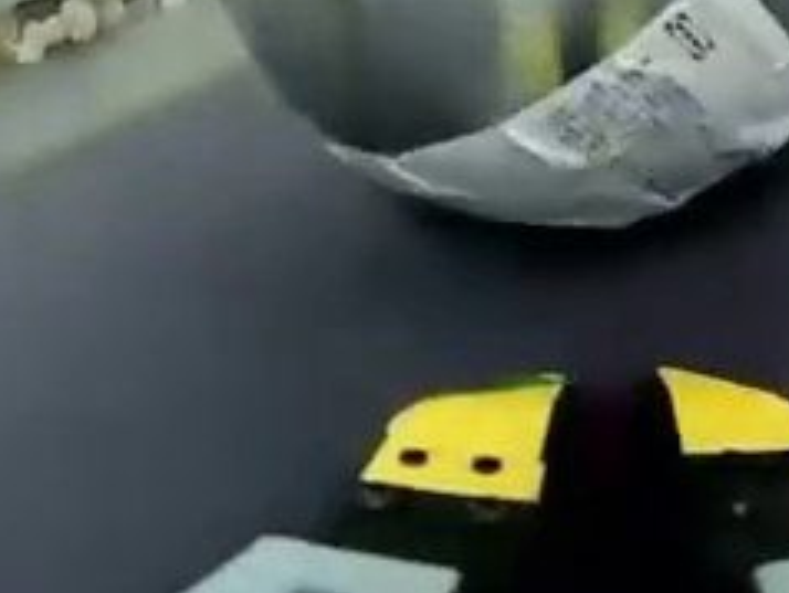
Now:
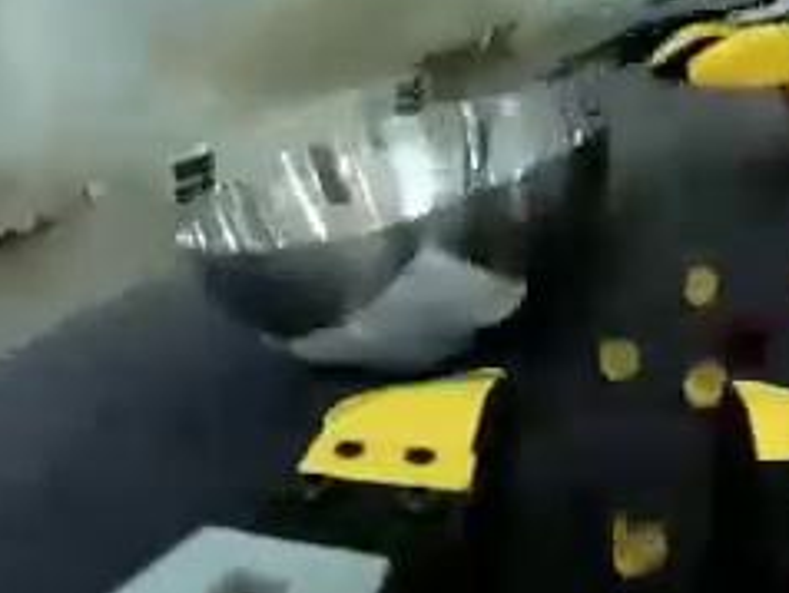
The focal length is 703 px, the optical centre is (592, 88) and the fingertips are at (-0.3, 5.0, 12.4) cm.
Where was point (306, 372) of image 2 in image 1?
[407, 222]
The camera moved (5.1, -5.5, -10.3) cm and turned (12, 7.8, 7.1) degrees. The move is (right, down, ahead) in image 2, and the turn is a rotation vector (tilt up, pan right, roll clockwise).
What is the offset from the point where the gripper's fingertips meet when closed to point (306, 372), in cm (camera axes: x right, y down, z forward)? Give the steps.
Same point in image 1: (407, 222)
Lens distortion: too large to triangulate
Depth by eye ≈ 30.0 cm
Right of the camera ≈ -13.9 cm
Down from the camera ≈ 13.8 cm
From the fingertips = (right, down, depth) - fingertips = (-13.9, 13.8, 30.0) - (-0.3, 5.0, 12.4) = (-13.6, 8.8, 17.6) cm
Would the fingertips close on that exact spot? no
